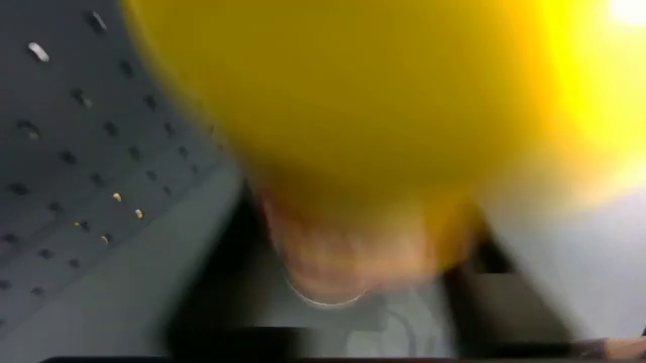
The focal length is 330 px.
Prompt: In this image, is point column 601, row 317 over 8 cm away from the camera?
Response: Yes.

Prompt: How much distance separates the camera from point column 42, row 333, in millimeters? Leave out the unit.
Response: 214

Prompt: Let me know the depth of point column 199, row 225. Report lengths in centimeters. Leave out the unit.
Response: 24.5

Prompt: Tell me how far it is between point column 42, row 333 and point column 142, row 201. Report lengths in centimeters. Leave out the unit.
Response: 10.3

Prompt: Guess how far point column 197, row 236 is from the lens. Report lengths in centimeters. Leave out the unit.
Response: 24.1

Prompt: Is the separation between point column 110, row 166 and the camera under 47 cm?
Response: Yes.

